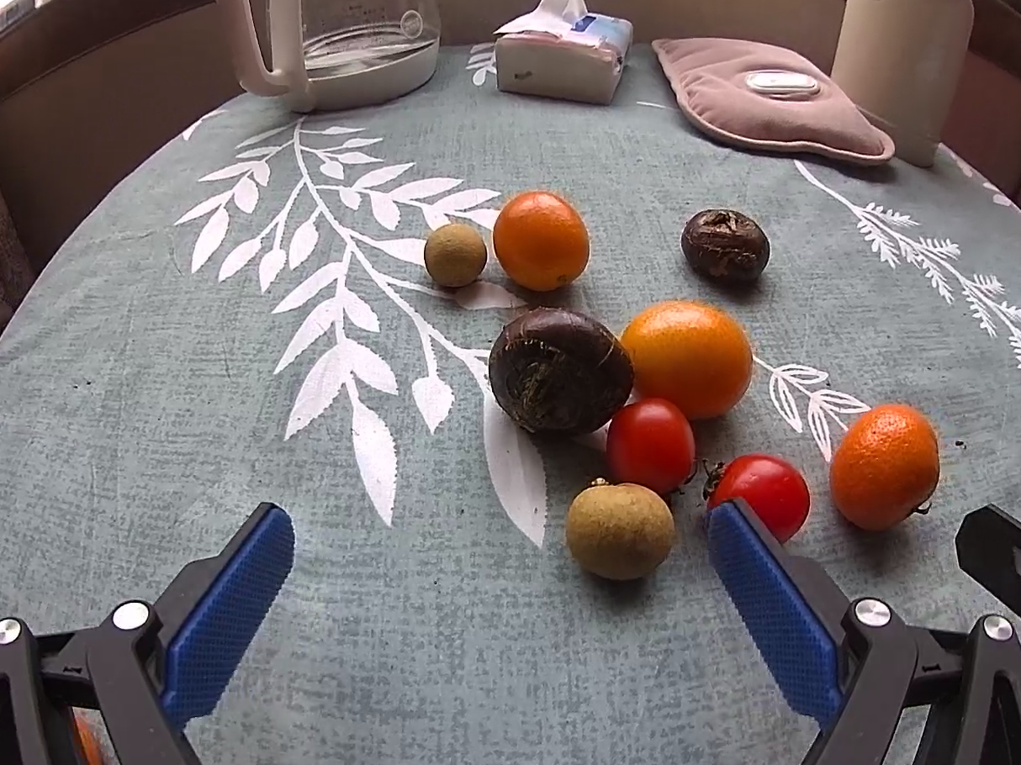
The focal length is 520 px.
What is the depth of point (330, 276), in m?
0.212
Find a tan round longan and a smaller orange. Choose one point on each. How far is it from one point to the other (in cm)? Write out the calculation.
Tan round longan: at (618, 530), depth ≈ 11.5 cm
Smaller orange: at (541, 240), depth ≈ 19.0 cm
Difference across the image ≈ 8.6 cm
Depth difference = 19.0 - 11.5 = 7.5 cm
Total distance = √(difference across the image² + depth difference²) = √(8.6² + 7.5²) = 11.4 cm
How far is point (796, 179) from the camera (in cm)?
26.8
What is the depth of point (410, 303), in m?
0.205
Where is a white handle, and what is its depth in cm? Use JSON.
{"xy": [285, 13], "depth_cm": 30.5}
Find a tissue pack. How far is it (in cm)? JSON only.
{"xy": [563, 47], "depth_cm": 32.7}
